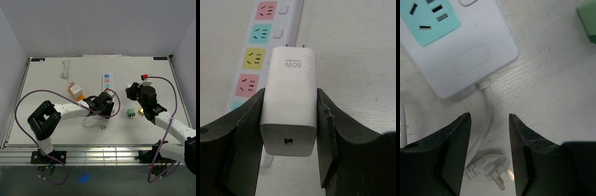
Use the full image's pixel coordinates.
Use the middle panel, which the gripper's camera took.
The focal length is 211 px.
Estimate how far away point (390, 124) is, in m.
0.26
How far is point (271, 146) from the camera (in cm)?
12.9
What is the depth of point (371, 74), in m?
0.28
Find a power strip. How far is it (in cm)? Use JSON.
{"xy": [262, 46], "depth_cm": 31.9}
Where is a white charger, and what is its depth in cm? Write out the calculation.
Location: (292, 72)
Edge pixels: (288, 47), (288, 156)
Span in pixels = 156 - 47 = 109 px
Real span ~ 7.1 cm
Distance from the camera = focal length * real span / span in pixels = 211 * 7.1 / 109 = 13.7 cm
